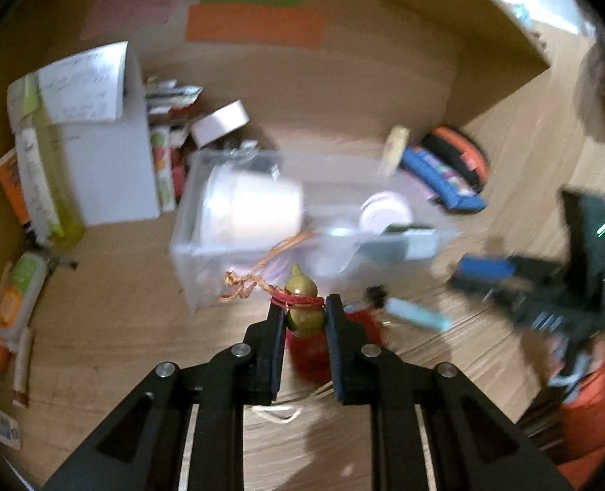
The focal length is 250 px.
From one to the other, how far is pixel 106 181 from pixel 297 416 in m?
0.309

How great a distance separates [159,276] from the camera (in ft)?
0.712

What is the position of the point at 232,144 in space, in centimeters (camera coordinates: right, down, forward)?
(-9.4, -13.3, 30.6)

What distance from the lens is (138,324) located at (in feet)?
0.577

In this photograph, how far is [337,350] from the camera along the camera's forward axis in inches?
3.20

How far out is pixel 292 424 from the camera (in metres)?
0.144

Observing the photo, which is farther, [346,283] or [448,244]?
[448,244]

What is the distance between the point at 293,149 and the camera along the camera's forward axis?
41.7 centimetres

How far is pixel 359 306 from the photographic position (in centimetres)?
23.1

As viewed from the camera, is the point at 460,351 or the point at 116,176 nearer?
the point at 460,351

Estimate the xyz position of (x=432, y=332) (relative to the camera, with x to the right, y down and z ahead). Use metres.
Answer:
(0.129, 0.087, 0.215)

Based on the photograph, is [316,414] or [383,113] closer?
[316,414]

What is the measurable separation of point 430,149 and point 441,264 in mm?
265

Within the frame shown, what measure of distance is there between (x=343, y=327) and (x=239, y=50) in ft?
1.233

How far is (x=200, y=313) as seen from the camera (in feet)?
0.653

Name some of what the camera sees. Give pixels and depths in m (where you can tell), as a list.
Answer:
- small green gourd charm (303, 313): 0.111 m
- clear plastic bin (193, 257)

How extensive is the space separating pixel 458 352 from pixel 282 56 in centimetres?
44.4

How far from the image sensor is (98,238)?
233 mm
